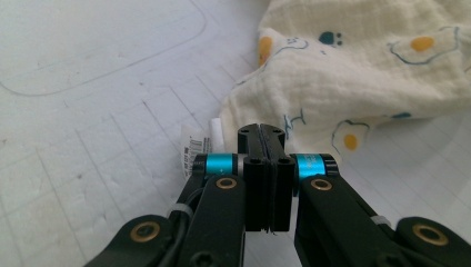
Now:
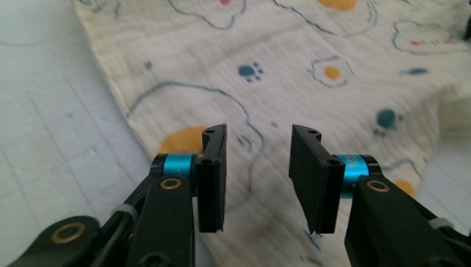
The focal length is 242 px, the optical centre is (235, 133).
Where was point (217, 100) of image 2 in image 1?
hidden
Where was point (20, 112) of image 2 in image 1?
[28, 172]
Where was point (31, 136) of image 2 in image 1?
[38, 200]
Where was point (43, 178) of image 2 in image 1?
[48, 251]
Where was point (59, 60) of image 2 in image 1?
[71, 112]
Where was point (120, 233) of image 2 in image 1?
on the gripper
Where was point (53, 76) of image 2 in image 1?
[64, 130]
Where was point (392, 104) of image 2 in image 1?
moved
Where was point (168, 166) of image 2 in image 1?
on the gripper
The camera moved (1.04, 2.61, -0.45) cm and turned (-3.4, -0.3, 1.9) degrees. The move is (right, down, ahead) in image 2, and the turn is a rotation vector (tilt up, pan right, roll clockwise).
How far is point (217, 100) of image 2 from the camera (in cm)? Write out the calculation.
In image 1: hidden, so can't triangulate
Estimated depth ≈ 14.1 cm
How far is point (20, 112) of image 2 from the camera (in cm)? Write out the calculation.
In image 1: (28, 172)
Lens distortion: small
Corrected for the turn = (28, 172) rotated by (3.4, 0.3, -1.9) degrees = (33, 164)
Shift in y = 164 - 112 = 52 px
Pixels from centre = 164 - 133 = 31 px
Depth = (focal length · move down - pixels from centre · move ahead) / shift = (242 · 2.61 - 31 · (-0.45)) / 52 = (631.62 - (-13.95)) / 52 = 645.57 / 52 = 12.4 cm
